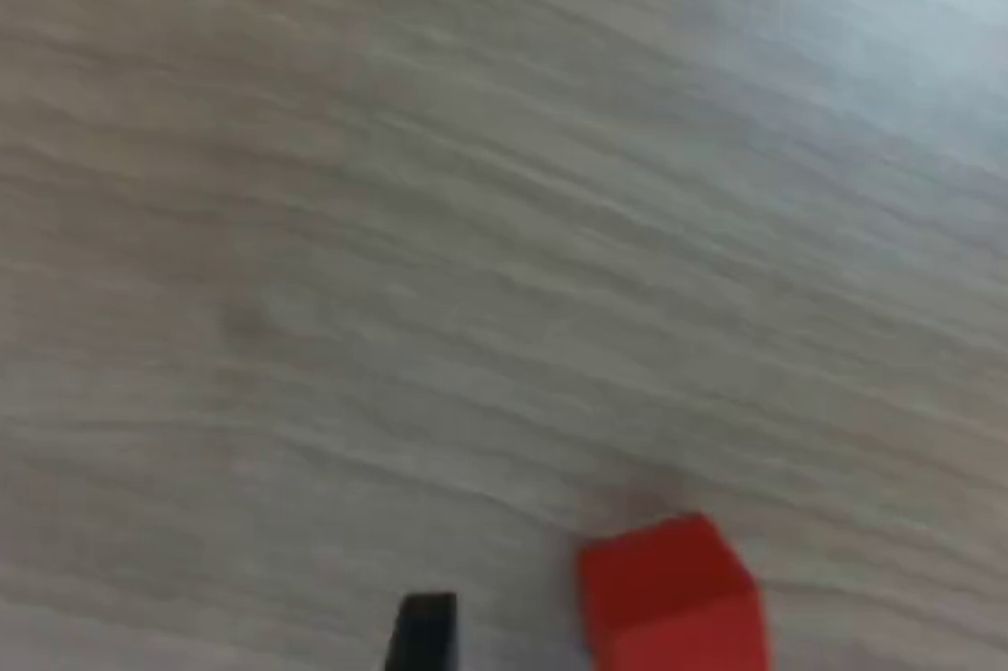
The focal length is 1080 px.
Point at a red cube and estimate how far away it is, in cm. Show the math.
Pixel: (669, 599)
Edge pixels: (582, 592), (758, 592)
Apparent size = 758 - 582 = 176 px
True size ≈ 2.9 cm
Distance = focal length * true size / apparent size = 1080 * 2.9 / 176 = 17.8 cm
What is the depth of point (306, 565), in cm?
18.4
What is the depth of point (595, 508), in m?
0.194
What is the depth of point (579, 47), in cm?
17.4
